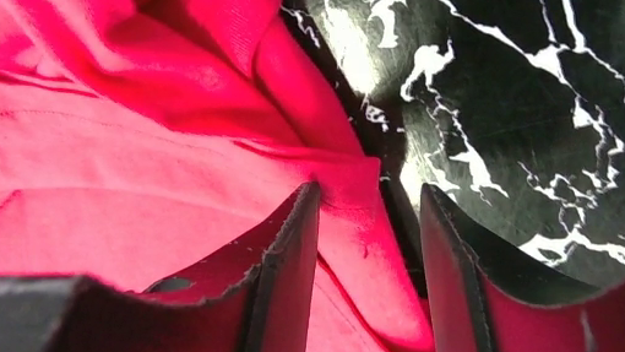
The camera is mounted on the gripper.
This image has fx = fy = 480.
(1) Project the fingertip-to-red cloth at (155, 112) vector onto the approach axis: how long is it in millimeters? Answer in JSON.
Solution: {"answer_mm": 13}
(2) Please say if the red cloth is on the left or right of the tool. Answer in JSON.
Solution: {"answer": "left"}
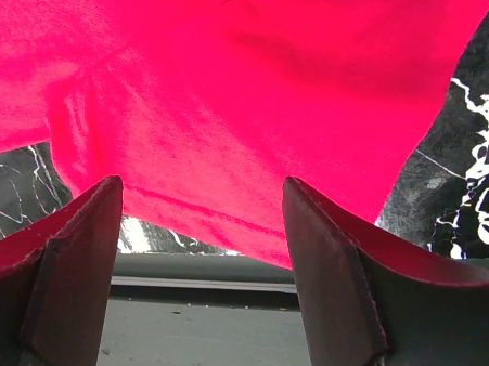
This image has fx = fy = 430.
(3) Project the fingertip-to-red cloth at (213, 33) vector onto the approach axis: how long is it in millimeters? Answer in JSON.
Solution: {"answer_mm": 72}
